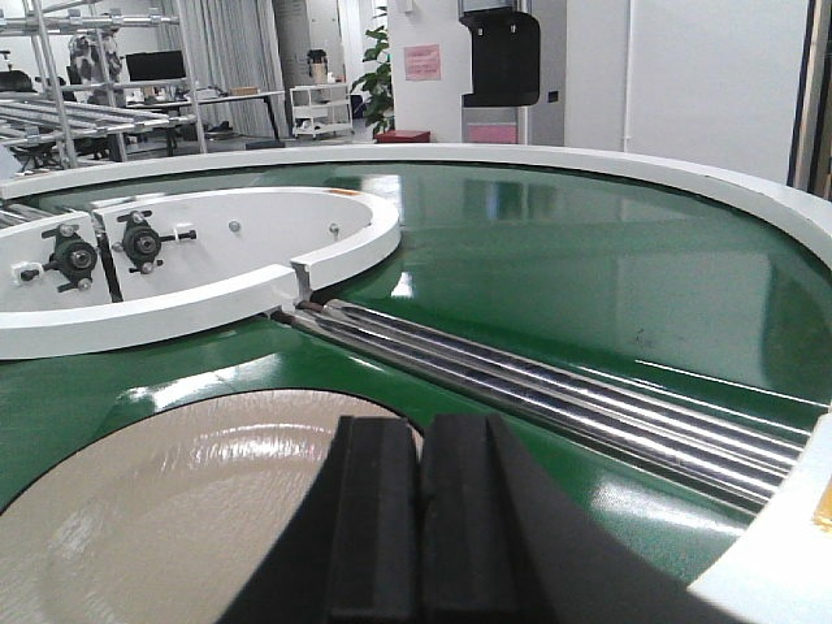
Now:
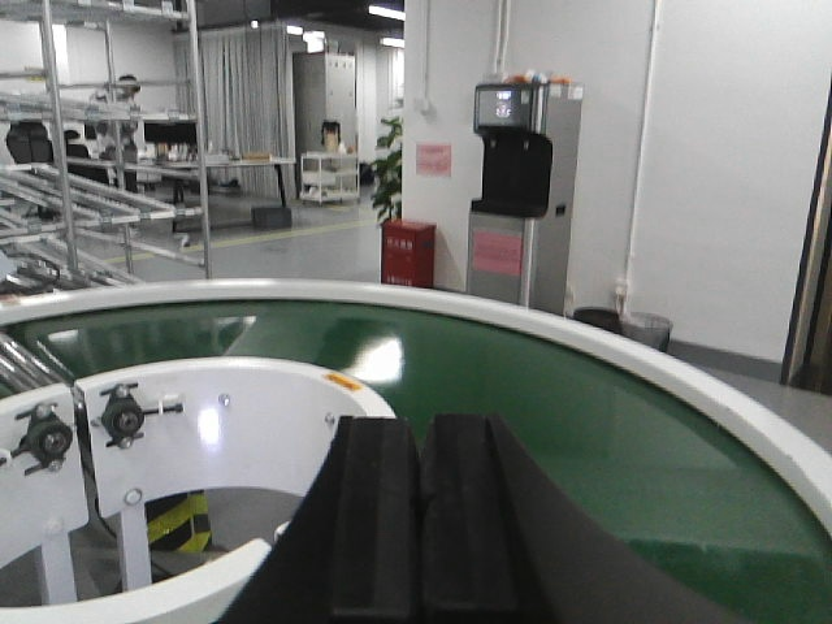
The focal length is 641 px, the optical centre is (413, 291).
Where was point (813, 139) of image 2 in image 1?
out of view
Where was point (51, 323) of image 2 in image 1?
[64, 194]
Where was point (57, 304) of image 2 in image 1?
[69, 178]
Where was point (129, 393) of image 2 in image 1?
[144, 220]
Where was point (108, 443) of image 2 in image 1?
[131, 269]
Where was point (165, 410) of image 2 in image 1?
[180, 236]
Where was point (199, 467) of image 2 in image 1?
hidden
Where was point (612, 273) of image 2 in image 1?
hidden
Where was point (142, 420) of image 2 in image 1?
[160, 246]
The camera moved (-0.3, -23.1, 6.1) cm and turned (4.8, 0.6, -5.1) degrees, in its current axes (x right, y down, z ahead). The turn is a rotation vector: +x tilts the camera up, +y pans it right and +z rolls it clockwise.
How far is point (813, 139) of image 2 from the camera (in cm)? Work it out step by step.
Same point in image 1: out of view, so can't triangulate
Depth by eye: about 265.9 cm
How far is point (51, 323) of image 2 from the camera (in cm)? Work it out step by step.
Same point in image 1: (64, 194)
Lens distortion: small
Without the rotation = (64, 194) rotated by (-4.8, -0.6, 5.1) degrees = (67, 217)
Shift in y = 217 - 323 = -106 px
Pixels from centre = 217 - 291 = -74 px
Depth = (focal length * move down - pixels from centre * move ahead) / shift = (641 * (-23.1) - (-74) * 6.1) / (-106) = (-14807.1 - (-451.4)) / (-106) = -14355.7 / (-106) = 135.4 cm
